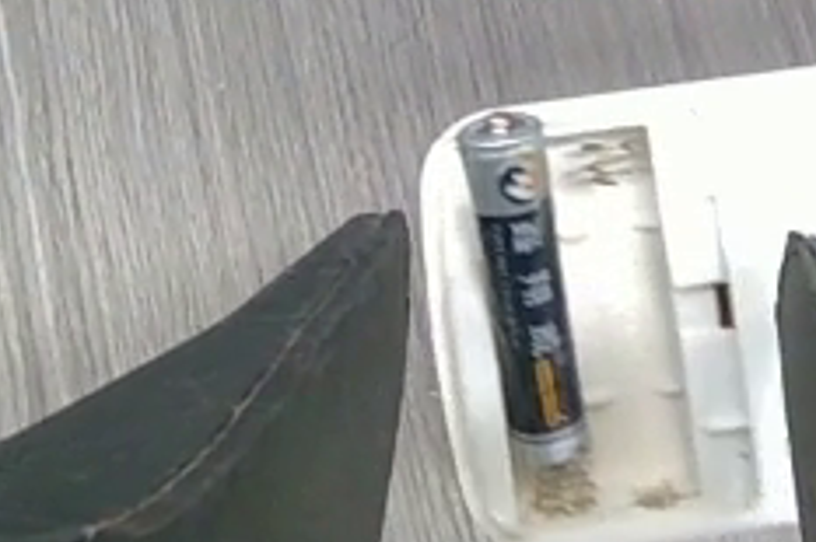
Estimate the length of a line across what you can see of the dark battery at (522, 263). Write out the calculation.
Real span: about 4.2 cm
Endpoints: (495, 112), (558, 463)
Span in pixels = sqrt((558 - 495)^2 + (463 - 112)^2) = 357 px
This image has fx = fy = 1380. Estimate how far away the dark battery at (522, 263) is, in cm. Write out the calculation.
Distance = focal length * real span / span in pixels = 1380 * 4.2 / 357 = 16.2 cm
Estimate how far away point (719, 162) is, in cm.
16.2
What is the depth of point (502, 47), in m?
0.41
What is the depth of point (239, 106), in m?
0.38
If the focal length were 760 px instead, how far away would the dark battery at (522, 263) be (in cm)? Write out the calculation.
Distance = focal length * real span / span in pixels = 760 * 4.2 / 357 = 8.9 cm
